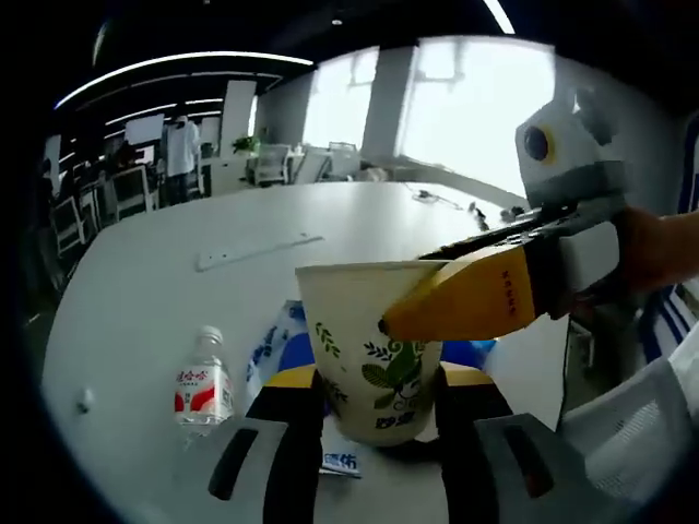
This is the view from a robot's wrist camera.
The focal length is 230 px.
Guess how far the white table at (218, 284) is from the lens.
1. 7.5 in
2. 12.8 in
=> 2. 12.8 in
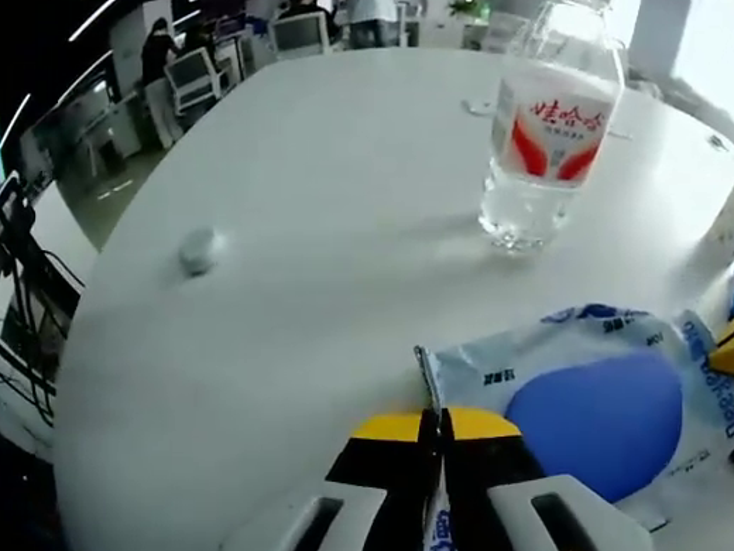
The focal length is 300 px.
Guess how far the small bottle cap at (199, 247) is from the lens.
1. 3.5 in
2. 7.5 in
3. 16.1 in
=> 2. 7.5 in
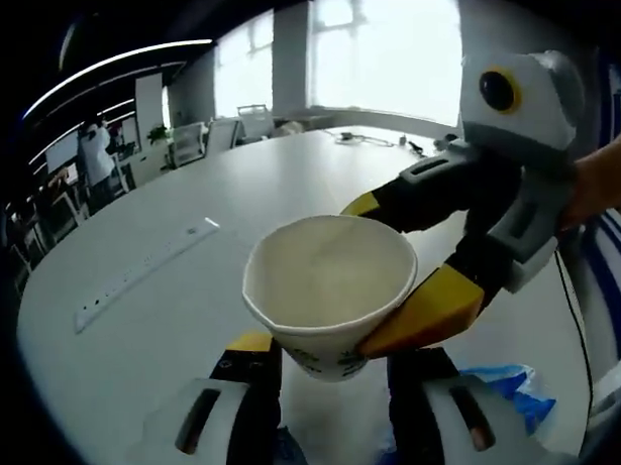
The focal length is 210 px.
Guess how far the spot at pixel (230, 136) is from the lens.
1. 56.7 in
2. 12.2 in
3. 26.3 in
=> 1. 56.7 in
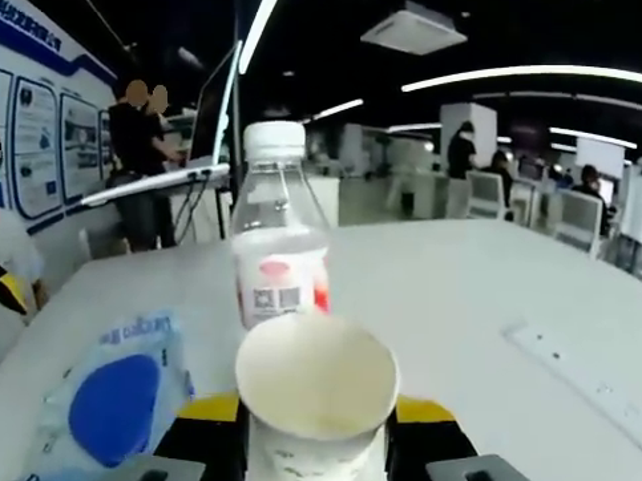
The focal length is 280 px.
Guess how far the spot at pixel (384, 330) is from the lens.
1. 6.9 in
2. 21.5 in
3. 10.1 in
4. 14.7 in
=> 3. 10.1 in
